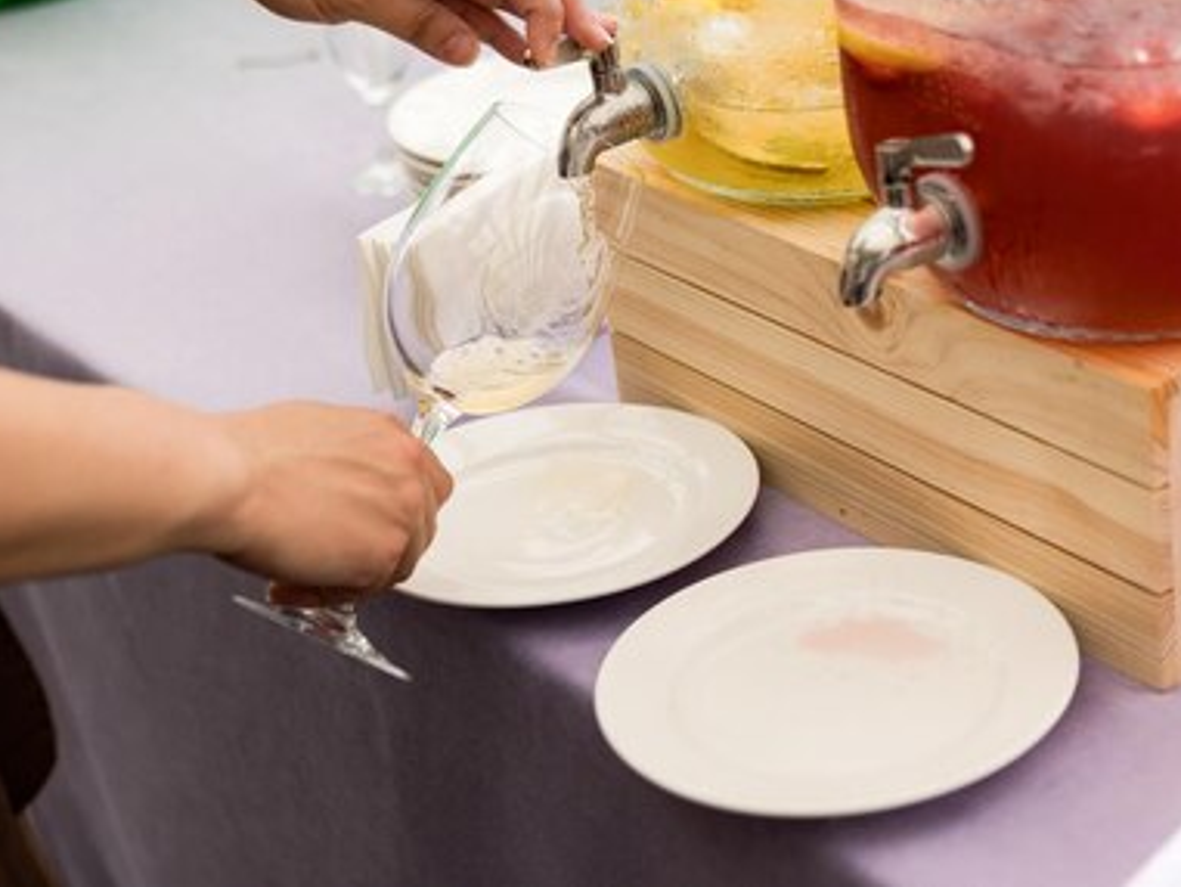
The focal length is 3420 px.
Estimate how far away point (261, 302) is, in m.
1.579
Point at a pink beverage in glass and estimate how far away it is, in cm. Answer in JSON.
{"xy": [1151, 103], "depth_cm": 117.2}
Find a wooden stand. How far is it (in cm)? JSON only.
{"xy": [1021, 423], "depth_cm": 124.4}
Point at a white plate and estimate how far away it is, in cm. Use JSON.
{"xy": [838, 680], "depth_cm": 120.8}
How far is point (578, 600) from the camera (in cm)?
128.1
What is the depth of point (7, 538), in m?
1.114
